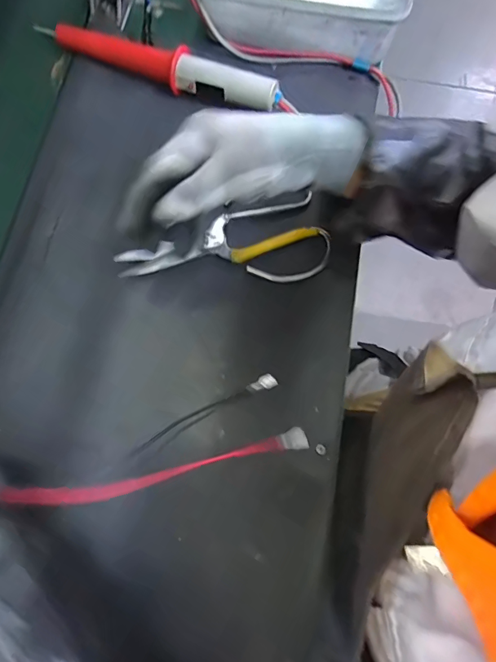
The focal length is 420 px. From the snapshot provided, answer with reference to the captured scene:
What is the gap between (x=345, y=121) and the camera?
0.954 feet

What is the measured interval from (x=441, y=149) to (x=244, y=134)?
0.500 ft

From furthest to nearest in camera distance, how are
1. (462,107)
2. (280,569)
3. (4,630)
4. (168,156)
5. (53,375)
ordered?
1. (462,107)
2. (53,375)
3. (280,569)
4. (168,156)
5. (4,630)

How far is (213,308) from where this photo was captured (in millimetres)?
396

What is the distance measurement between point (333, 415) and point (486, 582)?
213 mm

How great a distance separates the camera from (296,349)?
0.395 metres

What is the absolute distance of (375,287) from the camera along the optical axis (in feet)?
3.885

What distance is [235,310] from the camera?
398mm

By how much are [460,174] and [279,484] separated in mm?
285

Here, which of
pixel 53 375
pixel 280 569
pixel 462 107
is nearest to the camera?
pixel 280 569

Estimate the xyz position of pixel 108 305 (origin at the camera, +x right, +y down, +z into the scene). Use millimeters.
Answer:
(-130, -23, 388)

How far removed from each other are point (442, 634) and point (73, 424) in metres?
0.296

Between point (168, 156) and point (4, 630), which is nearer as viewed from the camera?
point (4, 630)

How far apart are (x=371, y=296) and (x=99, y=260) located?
0.940 meters

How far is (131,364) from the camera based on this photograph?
0.380 m

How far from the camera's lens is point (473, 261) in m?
0.348

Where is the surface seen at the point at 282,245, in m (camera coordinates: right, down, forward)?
(0.034, -0.085, 0.414)

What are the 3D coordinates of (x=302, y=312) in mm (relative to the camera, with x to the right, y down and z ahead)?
(52, -18, 402)

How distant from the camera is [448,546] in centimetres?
18.2

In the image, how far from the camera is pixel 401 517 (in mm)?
224

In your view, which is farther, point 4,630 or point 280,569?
point 280,569

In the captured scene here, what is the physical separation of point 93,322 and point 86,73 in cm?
28.7

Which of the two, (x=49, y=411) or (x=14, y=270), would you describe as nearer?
(x=49, y=411)
